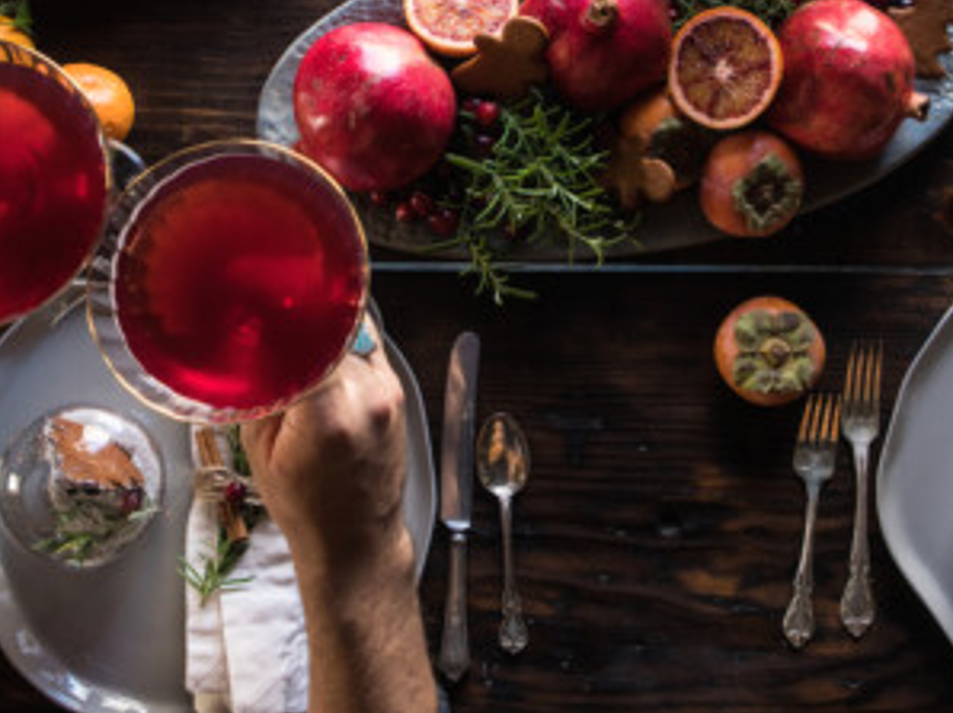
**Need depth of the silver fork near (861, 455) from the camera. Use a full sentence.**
The z-distance from the camera to the silver fork near (861, 455) is 39.1 inches.

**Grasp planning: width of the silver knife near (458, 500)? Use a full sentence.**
To grasp the silver knife near (458, 500), the gripper must open about 0.7 inches.

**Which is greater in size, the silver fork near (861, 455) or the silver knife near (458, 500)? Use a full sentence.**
Of the two objects, the silver fork near (861, 455) and the silver knife near (458, 500), the larger is the silver knife.

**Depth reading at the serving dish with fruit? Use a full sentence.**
The depth of the serving dish with fruit is 38.1 inches.

